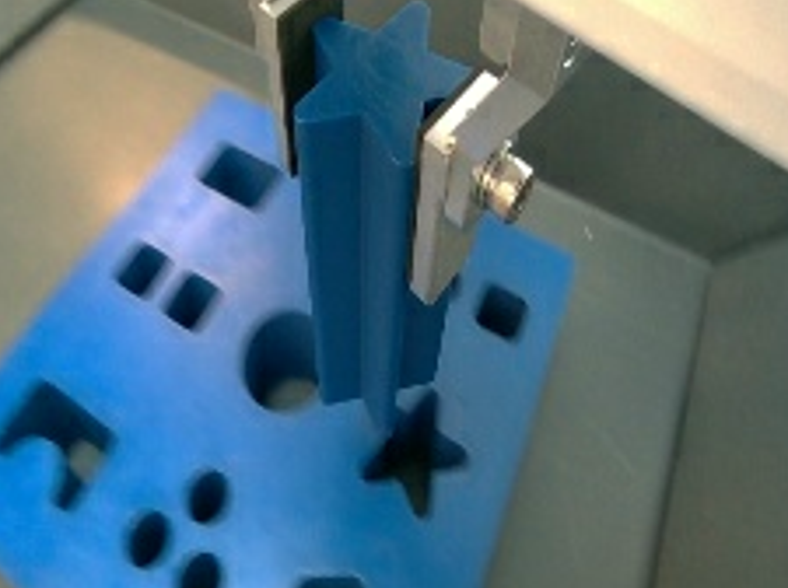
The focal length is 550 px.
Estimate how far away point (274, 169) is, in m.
0.312
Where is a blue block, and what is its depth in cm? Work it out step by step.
Pixel: (148, 467)
Endpoints: (26, 336), (487, 557)
Apparent size = sqrt((487 - 26)^2 + (557 - 336)^2) = 511 px
Real size: about 22.3 cm
Distance from the camera = focal length * real size / apparent size = 550 * 22.3 / 511 = 24.0 cm
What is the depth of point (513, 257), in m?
0.277
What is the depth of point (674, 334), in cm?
31.2
